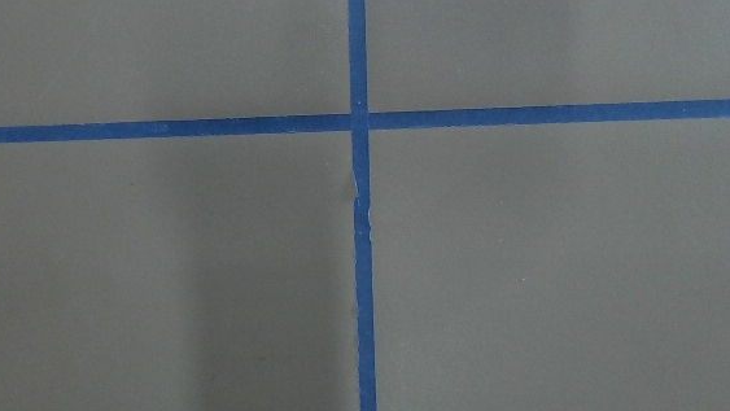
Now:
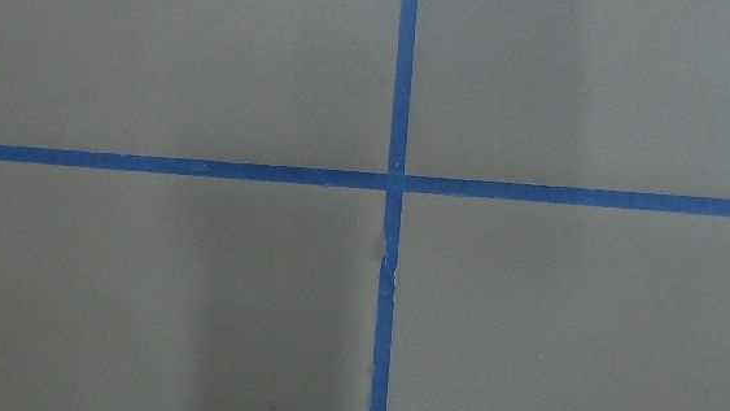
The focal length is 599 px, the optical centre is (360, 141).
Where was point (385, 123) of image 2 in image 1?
[343, 62]
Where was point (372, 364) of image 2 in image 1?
[356, 305]
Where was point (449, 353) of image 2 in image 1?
[431, 285]
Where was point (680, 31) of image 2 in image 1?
out of view
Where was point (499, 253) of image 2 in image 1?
[472, 181]
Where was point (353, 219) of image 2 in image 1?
[321, 163]
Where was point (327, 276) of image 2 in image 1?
[301, 223]
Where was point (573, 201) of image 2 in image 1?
[543, 120]
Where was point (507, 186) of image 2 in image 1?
[474, 112]
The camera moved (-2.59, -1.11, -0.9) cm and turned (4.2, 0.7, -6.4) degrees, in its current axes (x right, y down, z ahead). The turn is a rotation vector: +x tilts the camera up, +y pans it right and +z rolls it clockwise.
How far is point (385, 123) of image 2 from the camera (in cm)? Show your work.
Same point in image 1: (343, 62)
Lens distortion: small
With the camera's turn undone = (343, 62) rotated by (-4.2, -0.7, 6.4) degrees = (342, 104)
Parallax in x = 342 - 385 = -43 px
Pixels from centre = 342 - 360 = -18 px
Depth = (focal length × move right - pixels from centre × move ahead) / parallax = (599 × (-2.59) - (-18) × (-0.9)) / (-43) = (-1551.41 - 16.2) / (-43) = -1567.61 / (-43) = 36.5 cm
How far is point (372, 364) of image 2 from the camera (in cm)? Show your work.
Same point in image 1: (356, 305)
Lens distortion: small
With the camera's turn undone = (356, 305) rotated by (-4.2, -0.7, 6.4) degrees = (327, 351)
Parallax in x = 327 - 372 = -45 px
Pixels from centre = 327 - 360 = -33 px
Depth = (focal length × move right - pixels from centre × move ahead) / parallax = (599 × (-2.59) - (-33) × (-0.9)) / (-45) = (-1551.41 - 29.7) / (-45) = -1581.11 / (-45) = 35.1 cm
